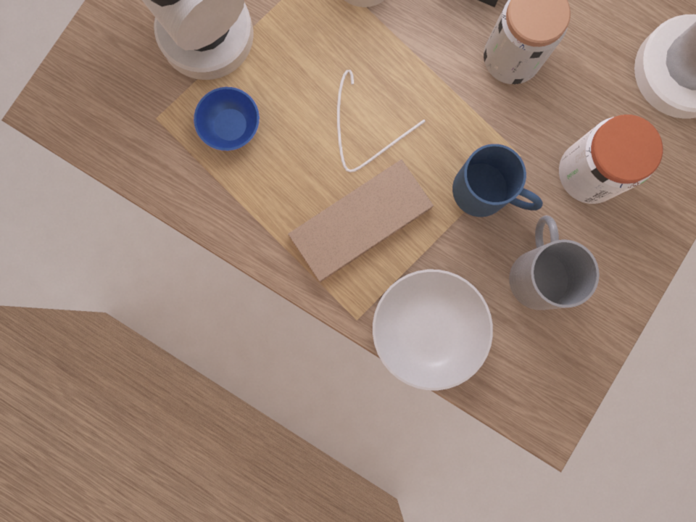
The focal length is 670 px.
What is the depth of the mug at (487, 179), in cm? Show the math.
True size ≈ 9.3 cm
Edges: (452, 184), (525, 175)
Apparent size = √((525 - 452)² + (184 - 175)²) = 74 px
Distance from the camera = focal length × true size / apparent size = 670 × 9.3 / 74 = 84.2 cm
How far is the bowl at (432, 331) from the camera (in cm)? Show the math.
True size ≈ 15.1 cm
Edges: (432, 270), (432, 389)
Apparent size = 389 - 270 = 119 px
Distance from the camera = focal length × true size / apparent size = 670 × 15.1 / 119 = 85.0 cm
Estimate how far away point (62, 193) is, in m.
1.790
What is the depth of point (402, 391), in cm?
174.3
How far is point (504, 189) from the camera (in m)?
0.893
